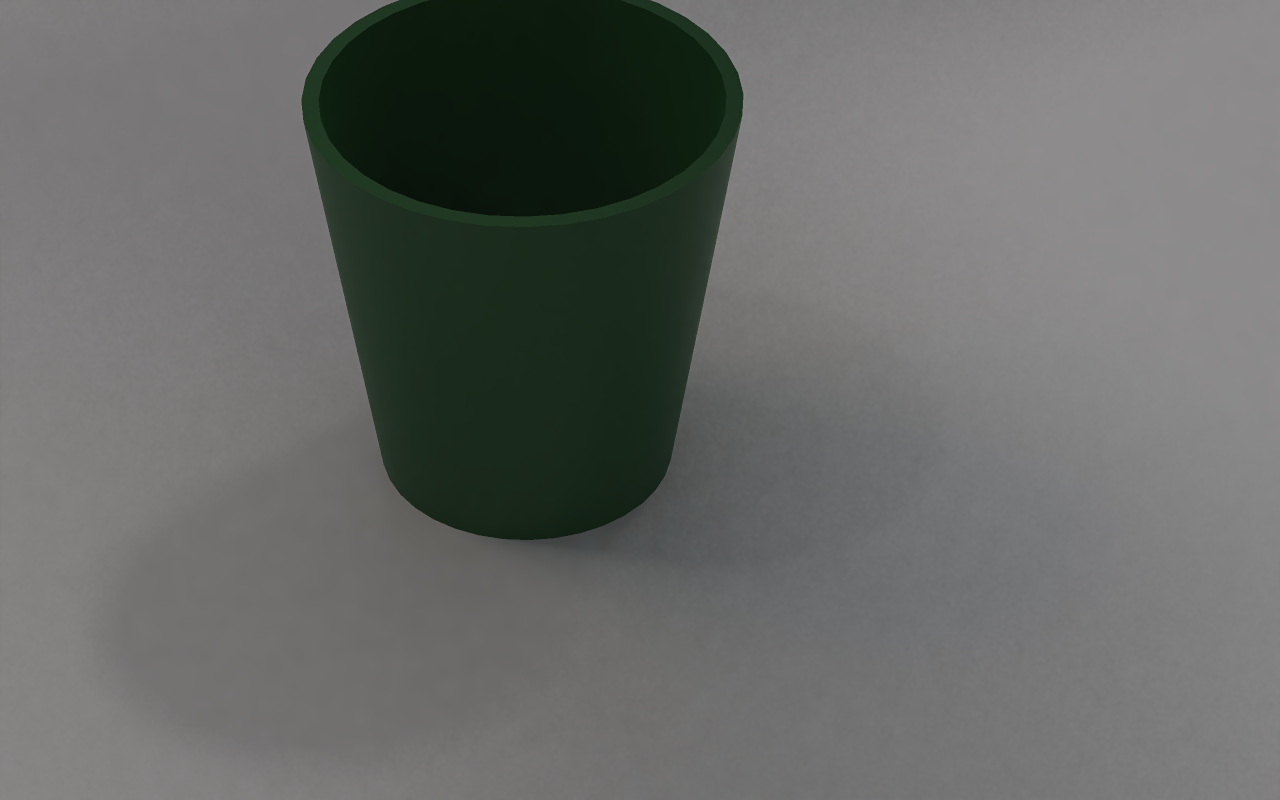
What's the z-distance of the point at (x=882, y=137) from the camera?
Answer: I'd estimate 85.6 cm.
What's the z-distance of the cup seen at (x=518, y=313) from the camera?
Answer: I'd estimate 71.2 cm.
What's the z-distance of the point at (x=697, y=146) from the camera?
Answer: I'd estimate 74.7 cm.
